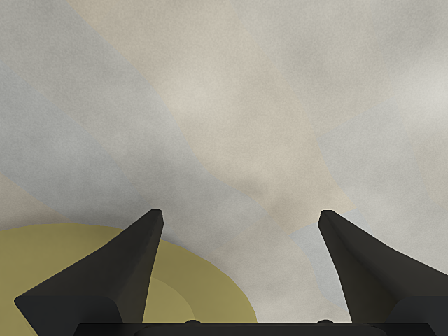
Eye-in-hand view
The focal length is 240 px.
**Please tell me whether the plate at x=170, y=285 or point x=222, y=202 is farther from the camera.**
The plate at x=170, y=285 is farther.

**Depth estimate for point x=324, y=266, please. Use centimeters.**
Roughly 17.0 centimeters from the viewpoint.

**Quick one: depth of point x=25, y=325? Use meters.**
Close to 0.180 meters.

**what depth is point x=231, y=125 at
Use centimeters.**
I'd say 12.1 centimeters.

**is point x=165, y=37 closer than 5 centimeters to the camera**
no

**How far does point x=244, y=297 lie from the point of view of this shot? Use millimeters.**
I'd estimate 154 millimeters.

